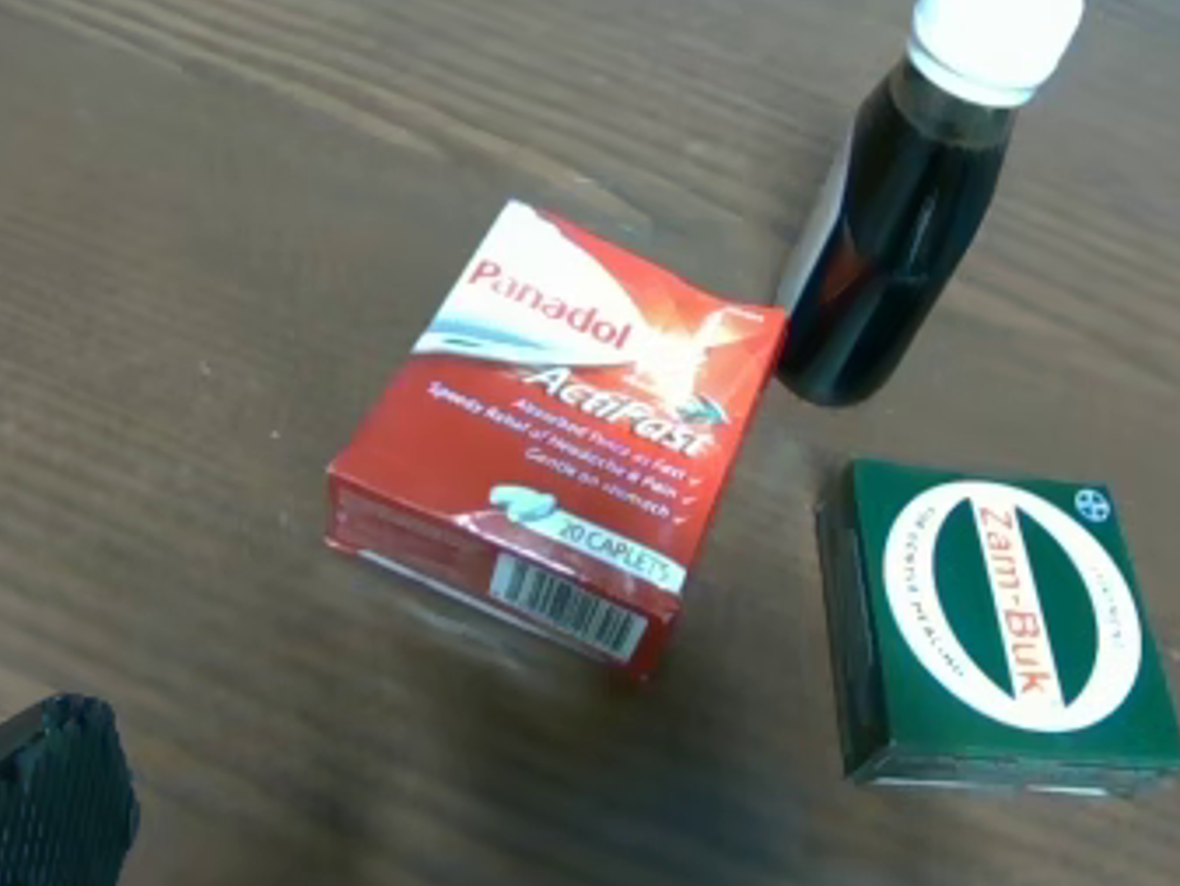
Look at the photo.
Would a photo of the white cap near [999, 1] taken from the same distance as one of the red box near [533, 467] show it larger?
No

Would the claim that the white cap near [999, 1] is smaller than the red box near [533, 467] be incorrect for the real objects?
No

In an unaltered print of this photo, which half, left or right, should you tell a friend to check for the green Zam-Buk box near [999, 677]?
Right

Which side should I shove the white cap near [999, 1] from, left or right, so it slides out of the frame across the closer side edge?
Left

